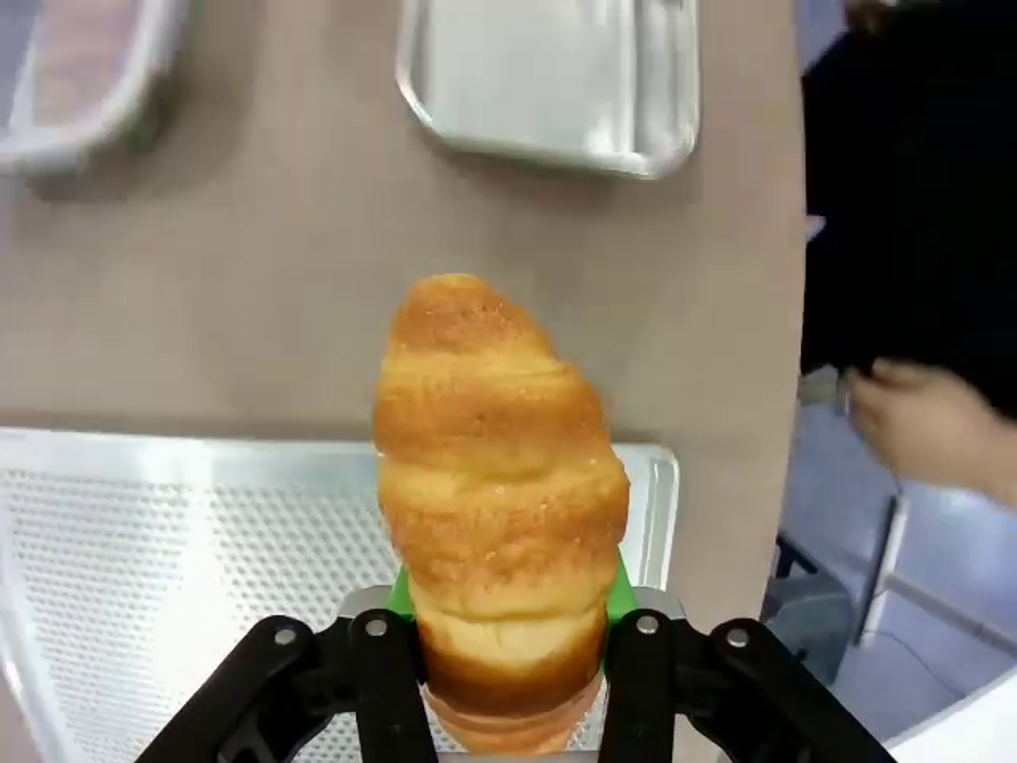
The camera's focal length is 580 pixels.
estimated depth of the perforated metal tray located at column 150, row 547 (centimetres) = 25.2
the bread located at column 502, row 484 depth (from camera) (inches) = 3.9
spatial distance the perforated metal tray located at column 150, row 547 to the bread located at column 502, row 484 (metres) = 0.250
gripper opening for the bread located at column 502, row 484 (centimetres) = 4.6
